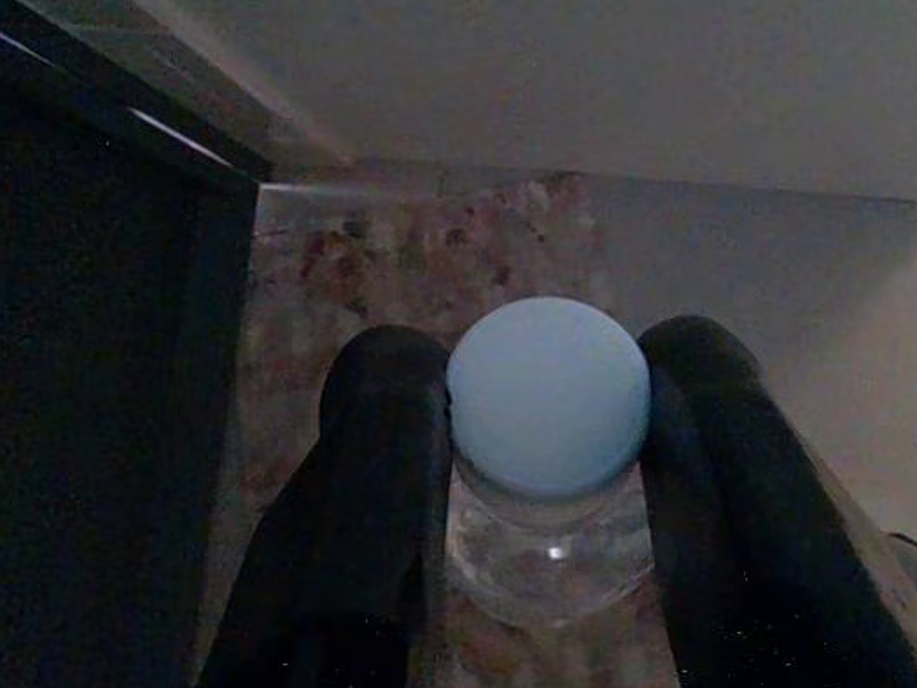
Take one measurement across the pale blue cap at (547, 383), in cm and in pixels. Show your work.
Real size ≈ 2.6 cm
Opposite edges: (547, 298), (547, 496)
Size in pixels = 496 - 298 = 198 px
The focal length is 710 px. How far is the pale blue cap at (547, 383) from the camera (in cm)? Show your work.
Depth = focal length * real size / size in pixels = 710 * 2.6 / 198 = 9.3 cm
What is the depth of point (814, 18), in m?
0.33
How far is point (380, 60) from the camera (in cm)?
45.0
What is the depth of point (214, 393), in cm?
67.1
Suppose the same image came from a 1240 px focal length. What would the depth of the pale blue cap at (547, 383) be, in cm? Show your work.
Depth = focal length * real size / size in pixels = 1240 * 2.6 / 198 = 16.3 cm
